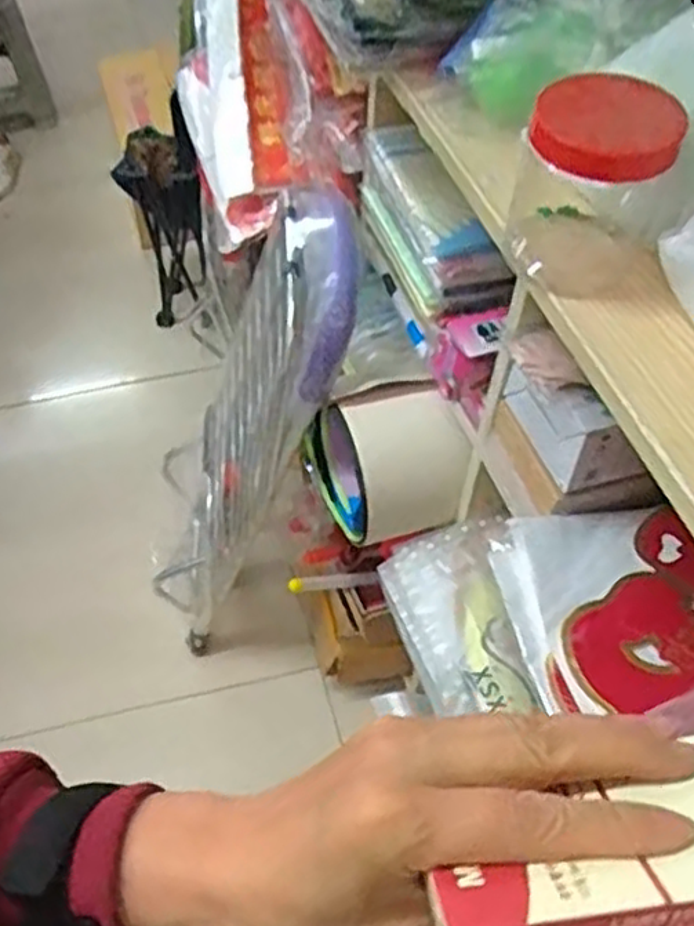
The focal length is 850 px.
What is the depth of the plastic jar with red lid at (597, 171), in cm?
63.5
